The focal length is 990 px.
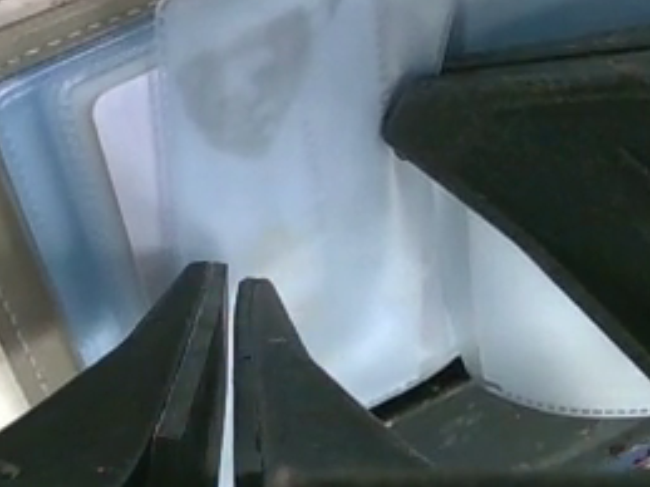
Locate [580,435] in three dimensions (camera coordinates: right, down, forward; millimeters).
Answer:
(67, 50, 266)

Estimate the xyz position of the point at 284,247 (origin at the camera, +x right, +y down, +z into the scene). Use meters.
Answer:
(-0.007, 0.000, 0.162)

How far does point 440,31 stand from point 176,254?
0.054 metres

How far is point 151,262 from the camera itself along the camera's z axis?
156 mm

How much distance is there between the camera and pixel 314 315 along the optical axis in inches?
6.82

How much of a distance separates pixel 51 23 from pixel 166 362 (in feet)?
0.183

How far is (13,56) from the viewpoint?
0.433 ft

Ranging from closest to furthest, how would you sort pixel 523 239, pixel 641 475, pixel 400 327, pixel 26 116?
pixel 641 475
pixel 26 116
pixel 523 239
pixel 400 327

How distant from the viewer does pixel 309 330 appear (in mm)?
175

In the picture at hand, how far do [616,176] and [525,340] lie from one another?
55 mm

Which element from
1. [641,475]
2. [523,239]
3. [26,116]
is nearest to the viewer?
[641,475]

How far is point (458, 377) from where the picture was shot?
0.228m

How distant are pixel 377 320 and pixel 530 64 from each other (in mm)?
57

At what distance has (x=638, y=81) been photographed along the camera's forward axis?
5.34 inches

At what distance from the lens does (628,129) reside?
0.140 meters

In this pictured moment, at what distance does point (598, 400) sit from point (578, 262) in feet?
0.186

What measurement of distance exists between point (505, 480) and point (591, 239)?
12.2 centimetres

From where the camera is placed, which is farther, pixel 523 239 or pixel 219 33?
pixel 523 239

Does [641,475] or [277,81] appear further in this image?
[277,81]

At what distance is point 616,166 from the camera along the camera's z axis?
143 mm

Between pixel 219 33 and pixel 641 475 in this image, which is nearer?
pixel 641 475

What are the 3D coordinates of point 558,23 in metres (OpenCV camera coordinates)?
(0.037, -0.035, 0.157)

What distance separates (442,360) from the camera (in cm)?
20.1
